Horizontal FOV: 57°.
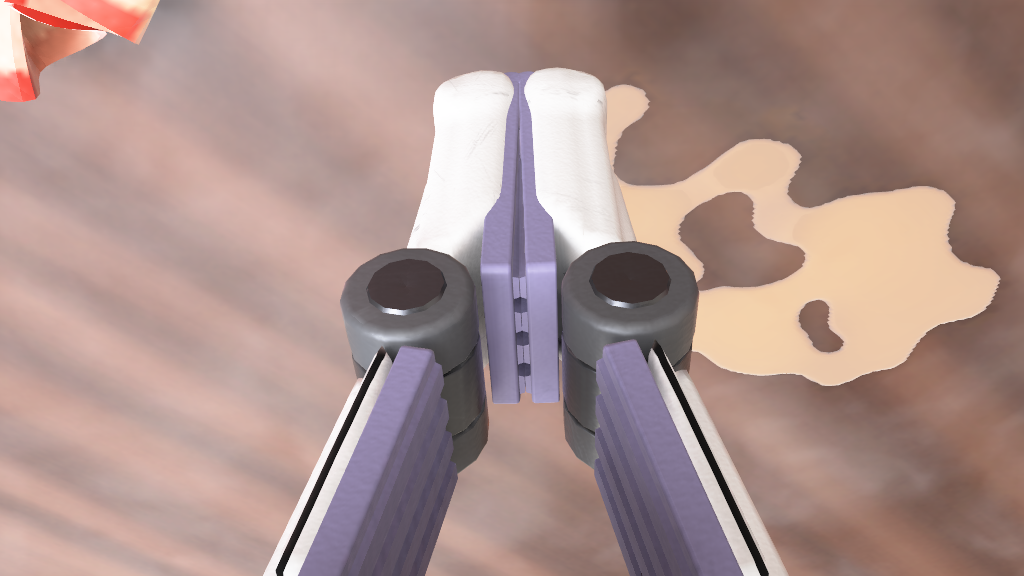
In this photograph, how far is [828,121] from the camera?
0.177 meters

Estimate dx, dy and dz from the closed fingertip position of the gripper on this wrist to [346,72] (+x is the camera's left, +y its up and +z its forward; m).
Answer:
(0.032, 0.025, 0.035)

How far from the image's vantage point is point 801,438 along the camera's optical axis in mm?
240

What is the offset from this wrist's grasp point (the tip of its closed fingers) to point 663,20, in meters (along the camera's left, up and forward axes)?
(-0.025, 0.033, 0.028)

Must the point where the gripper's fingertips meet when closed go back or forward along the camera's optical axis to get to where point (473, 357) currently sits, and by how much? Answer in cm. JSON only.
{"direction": "back", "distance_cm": 3.0}

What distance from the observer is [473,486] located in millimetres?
255

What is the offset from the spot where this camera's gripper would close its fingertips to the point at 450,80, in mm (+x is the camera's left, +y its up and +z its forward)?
(10, 16, 0)

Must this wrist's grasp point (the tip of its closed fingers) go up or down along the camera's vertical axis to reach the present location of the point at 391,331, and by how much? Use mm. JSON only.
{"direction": "down", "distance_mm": 18}

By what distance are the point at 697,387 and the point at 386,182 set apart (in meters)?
0.092

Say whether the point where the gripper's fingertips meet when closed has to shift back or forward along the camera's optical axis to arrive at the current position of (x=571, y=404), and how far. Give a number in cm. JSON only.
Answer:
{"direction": "back", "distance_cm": 2.6}

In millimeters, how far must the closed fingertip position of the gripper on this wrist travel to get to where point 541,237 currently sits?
28

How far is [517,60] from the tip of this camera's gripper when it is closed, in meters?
0.043

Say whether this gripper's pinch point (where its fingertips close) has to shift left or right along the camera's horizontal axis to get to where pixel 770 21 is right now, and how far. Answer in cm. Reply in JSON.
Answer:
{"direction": "right", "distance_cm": 4.3}

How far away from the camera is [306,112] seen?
17.7 centimetres

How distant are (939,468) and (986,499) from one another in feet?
0.071

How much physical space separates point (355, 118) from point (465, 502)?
12.5 cm

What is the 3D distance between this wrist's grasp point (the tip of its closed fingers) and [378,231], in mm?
67

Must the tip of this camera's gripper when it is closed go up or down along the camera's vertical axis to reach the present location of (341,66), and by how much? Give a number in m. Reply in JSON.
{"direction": "up", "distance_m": 0.026}

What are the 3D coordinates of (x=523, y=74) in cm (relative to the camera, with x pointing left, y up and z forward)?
(-0.2, 3.1, 13.7)

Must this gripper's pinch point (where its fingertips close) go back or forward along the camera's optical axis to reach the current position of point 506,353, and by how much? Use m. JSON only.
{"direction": "back", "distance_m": 0.021}
